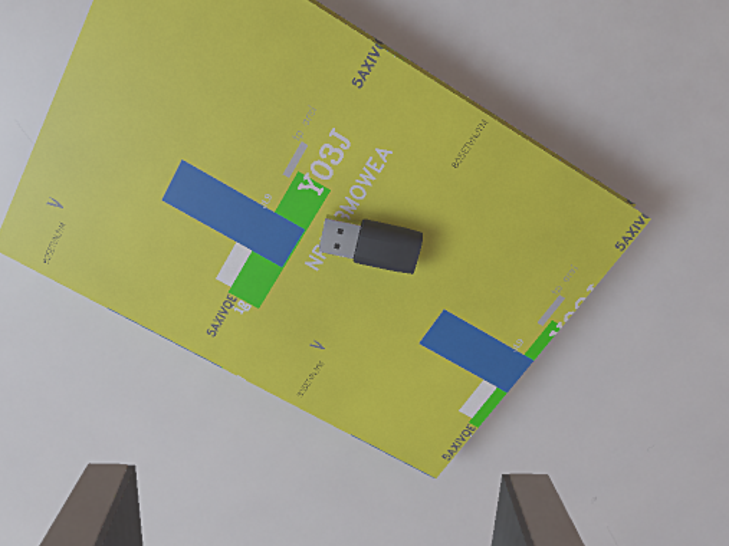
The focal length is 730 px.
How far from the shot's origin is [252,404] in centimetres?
29.1

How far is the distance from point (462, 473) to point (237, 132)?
16.7cm

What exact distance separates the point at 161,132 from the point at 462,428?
0.151 metres

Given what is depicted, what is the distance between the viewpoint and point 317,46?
0.728 ft

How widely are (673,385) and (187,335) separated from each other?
0.612 feet

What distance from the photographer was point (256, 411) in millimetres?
292

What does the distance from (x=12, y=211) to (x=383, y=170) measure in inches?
4.97

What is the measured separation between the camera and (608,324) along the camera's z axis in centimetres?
27.4

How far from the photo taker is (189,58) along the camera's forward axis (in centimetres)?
22.4

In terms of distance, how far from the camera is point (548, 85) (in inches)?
9.50

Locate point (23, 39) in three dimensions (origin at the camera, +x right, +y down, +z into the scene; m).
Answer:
(-0.112, -0.077, 0.238)

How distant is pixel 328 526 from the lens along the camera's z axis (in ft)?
1.033

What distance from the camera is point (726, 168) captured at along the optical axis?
0.823 feet

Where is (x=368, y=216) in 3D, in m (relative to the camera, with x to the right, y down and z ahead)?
(0.001, -0.019, 0.242)
